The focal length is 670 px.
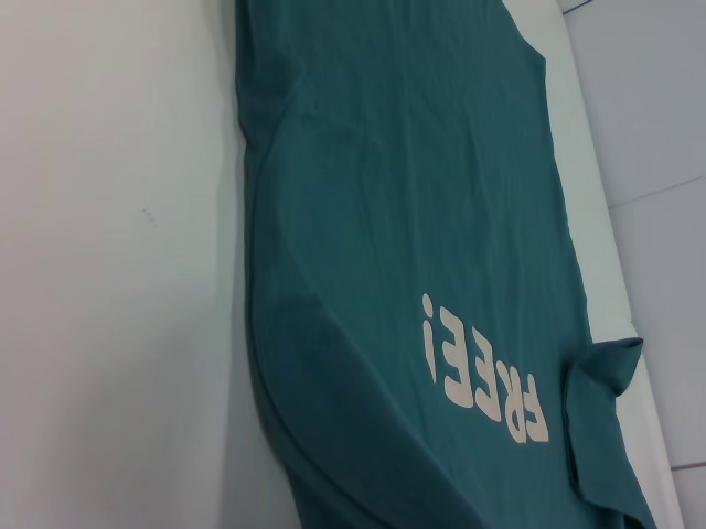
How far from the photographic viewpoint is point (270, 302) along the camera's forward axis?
0.769 feet

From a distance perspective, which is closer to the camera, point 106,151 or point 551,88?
point 106,151

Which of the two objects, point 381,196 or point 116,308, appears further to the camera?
point 381,196

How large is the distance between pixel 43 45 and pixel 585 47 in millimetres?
1074

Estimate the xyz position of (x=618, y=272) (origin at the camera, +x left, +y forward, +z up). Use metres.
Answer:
(-0.370, 0.920, -0.006)

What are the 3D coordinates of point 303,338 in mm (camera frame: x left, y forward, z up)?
(14, 231, -24)

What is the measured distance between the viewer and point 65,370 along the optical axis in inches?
6.73

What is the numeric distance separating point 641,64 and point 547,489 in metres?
0.820

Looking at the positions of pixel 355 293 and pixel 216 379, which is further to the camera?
pixel 355 293

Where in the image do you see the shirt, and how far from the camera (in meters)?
(420, 220), 0.384 meters

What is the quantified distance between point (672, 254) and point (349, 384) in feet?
2.720

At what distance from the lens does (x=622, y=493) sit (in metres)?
0.514

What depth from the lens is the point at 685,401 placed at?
2.820 ft

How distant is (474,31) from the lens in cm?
60.9

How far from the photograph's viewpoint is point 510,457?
1.300 ft

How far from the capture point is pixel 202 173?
238mm

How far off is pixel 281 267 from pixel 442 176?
22.2 centimetres

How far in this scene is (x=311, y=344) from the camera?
231mm
